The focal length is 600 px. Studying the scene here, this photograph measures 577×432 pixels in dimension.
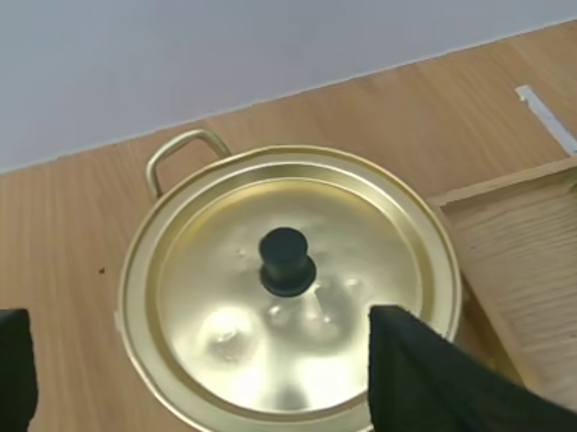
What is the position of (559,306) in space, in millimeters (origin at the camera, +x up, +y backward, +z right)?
(-51, -346, 153)

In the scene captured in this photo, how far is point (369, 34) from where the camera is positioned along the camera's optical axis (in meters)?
0.482

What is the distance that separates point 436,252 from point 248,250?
9.1 centimetres

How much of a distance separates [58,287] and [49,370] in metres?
0.054

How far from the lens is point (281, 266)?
0.270 meters

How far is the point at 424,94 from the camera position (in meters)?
0.451

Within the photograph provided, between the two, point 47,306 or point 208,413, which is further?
point 47,306

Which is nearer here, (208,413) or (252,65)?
(208,413)

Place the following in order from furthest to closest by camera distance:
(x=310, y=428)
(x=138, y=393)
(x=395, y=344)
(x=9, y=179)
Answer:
(x=9, y=179) > (x=138, y=393) > (x=310, y=428) > (x=395, y=344)

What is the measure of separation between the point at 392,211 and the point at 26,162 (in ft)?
1.055

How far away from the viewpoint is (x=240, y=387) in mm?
262

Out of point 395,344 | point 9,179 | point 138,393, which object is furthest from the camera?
point 9,179

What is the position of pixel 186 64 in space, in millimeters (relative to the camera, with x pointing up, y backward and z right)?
(118, -450, -80)

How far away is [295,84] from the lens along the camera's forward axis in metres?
0.495

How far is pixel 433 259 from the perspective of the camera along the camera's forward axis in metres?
0.290

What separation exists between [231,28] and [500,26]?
0.243 metres

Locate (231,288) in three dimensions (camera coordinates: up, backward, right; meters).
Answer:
(-0.034, -0.283, -0.027)

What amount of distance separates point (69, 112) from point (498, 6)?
36.8cm

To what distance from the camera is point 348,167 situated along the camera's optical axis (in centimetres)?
32.4

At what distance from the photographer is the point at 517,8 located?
0.510 m

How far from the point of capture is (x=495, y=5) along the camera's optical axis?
500 millimetres

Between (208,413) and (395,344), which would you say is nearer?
(395,344)

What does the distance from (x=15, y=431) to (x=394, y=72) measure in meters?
0.411
